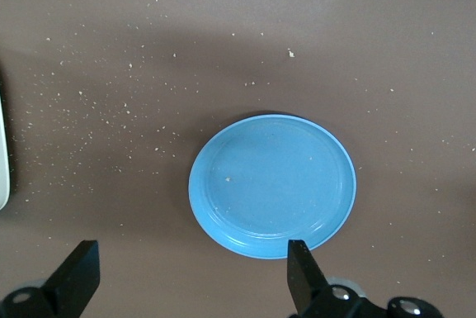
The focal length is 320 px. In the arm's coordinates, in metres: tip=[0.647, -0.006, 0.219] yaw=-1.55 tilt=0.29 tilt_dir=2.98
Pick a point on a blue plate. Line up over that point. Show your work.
Blue plate: at (273, 182)
Spot straight below the gripper: (215, 108)
Gap right in the picture ≈ 0.071 m
Gap up in the picture ≈ -0.094 m
Picture right, in the arm's axes = (cos(yaw), sin(yaw)) = (cos(-1.55), sin(-1.55)) = (0.021, -1.000)
Picture up, in the arm's axes = (-sin(yaw), cos(yaw)) = (1.000, 0.021)
Move = gap right * picture right + gap up * picture up = 0.071 * (0.021, -1.000) + (-0.094) * (1.000, 0.021) = (-0.093, -0.073) m
Goal = tip + move = (0.647, -0.006) + (-0.093, -0.073) = (0.554, -0.079) m
Length of the move = sqrt((-0.093)^2 + (-0.073)^2) = 0.118 m
Already lined up (within 0.02 m)? 0.118 >= 0.02, so no
